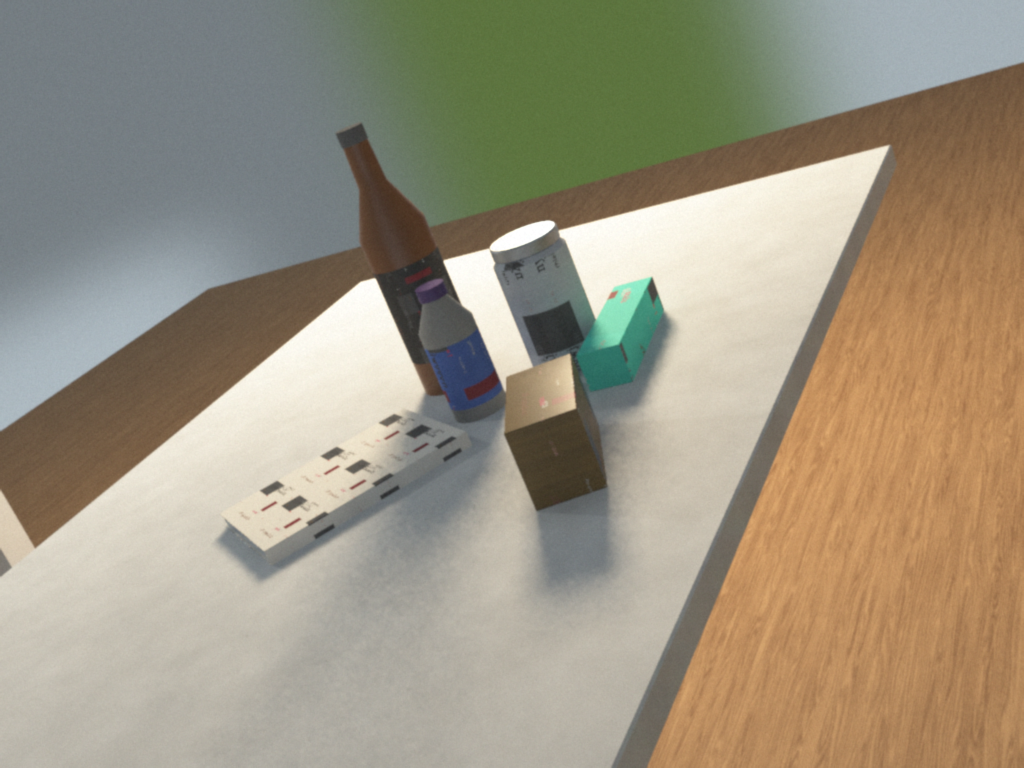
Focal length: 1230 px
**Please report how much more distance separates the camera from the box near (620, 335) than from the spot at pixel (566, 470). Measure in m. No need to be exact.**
0.2 m.

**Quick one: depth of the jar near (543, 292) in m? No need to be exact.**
1.2 m.

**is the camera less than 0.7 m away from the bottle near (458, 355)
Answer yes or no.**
No.

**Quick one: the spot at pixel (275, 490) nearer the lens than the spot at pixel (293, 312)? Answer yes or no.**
Yes.

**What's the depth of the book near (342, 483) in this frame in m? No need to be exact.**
1.2 m.

